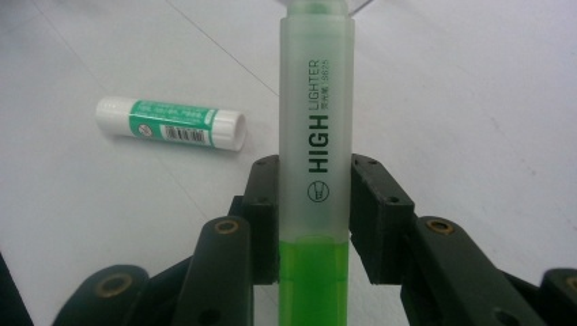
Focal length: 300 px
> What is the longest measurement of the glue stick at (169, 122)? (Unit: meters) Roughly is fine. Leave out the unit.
0.10
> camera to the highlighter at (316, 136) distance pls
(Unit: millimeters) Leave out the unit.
80
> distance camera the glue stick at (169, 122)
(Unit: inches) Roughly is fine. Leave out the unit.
7
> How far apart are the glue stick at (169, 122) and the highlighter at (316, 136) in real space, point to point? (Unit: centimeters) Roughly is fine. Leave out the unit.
13
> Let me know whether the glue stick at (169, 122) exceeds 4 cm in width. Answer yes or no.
no
